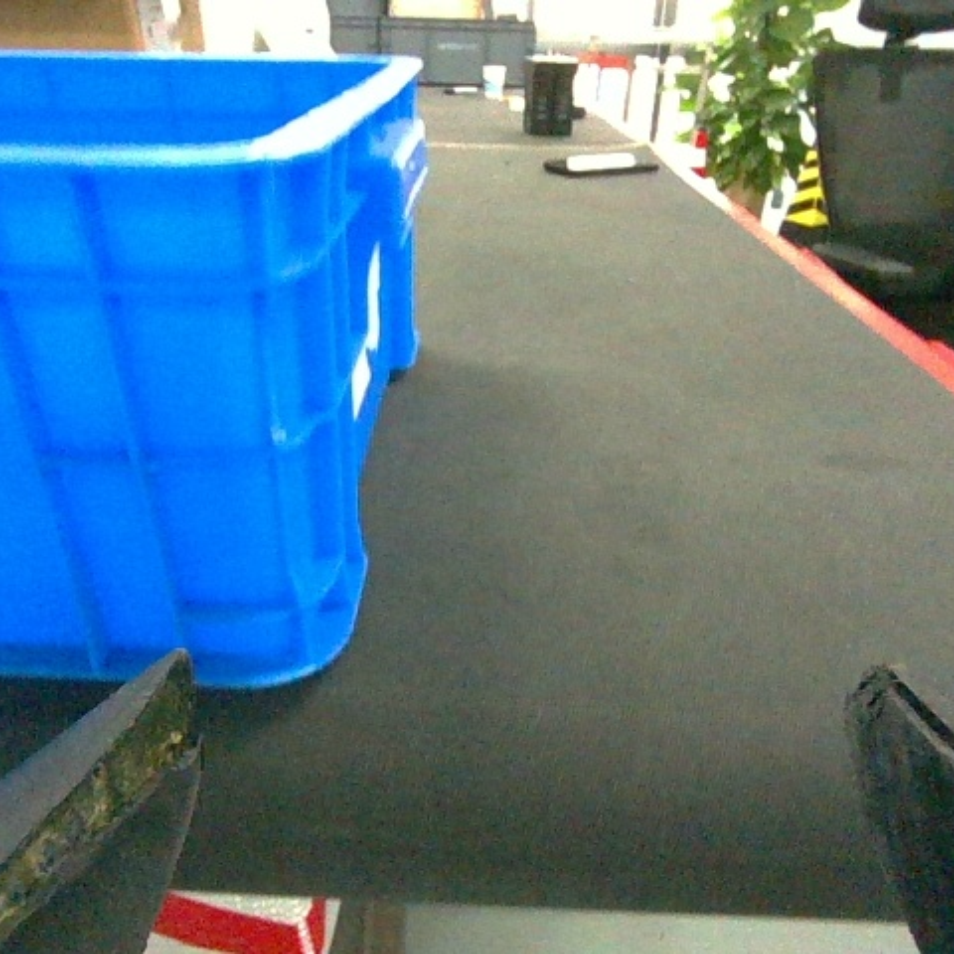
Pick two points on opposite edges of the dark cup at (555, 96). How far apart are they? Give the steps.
True size ≈ 8.8 cm
Edges: (526, 95), (573, 97)
Size in pixels = √((573 - 526)² + (97 - 95)²) = 47 px
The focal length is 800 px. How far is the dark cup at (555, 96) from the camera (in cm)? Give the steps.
Depth = focal length × true size / size in pixels = 800 × 8.8 / 47 = 149.8 cm
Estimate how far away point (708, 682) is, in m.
0.279
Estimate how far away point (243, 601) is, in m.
0.252
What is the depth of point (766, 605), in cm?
31.5
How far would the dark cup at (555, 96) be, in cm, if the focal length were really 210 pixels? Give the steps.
Depth = focal length × true size / size in pixels = 210 × 8.8 / 47 = 39.3 cm
